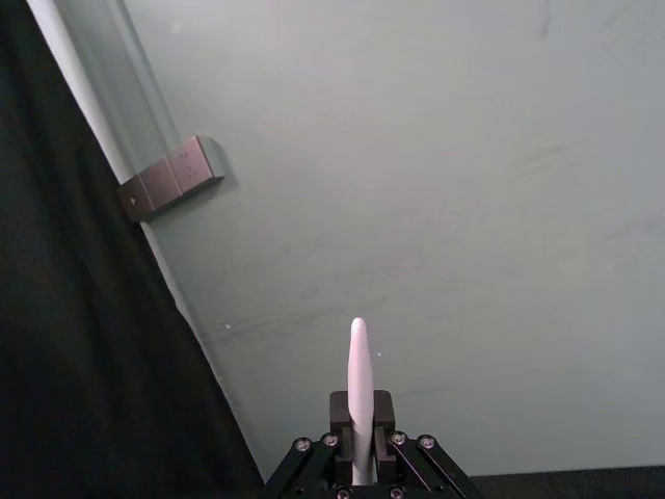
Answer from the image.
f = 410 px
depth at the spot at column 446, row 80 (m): 0.65
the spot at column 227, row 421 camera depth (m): 0.94
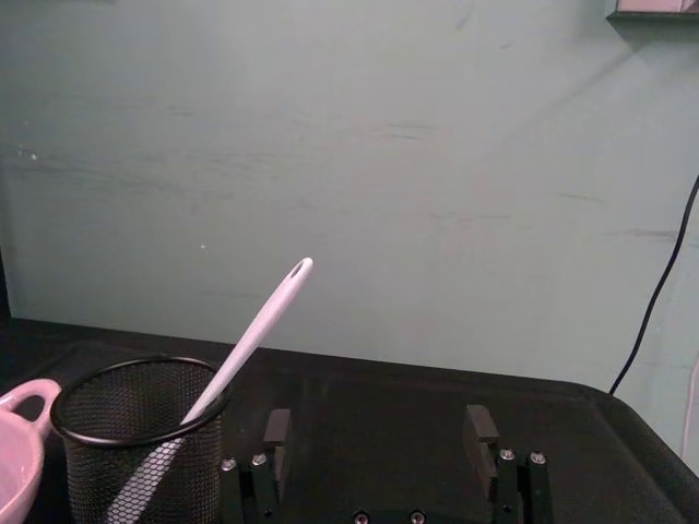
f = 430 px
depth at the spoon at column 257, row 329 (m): 0.23
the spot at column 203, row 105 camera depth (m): 0.76
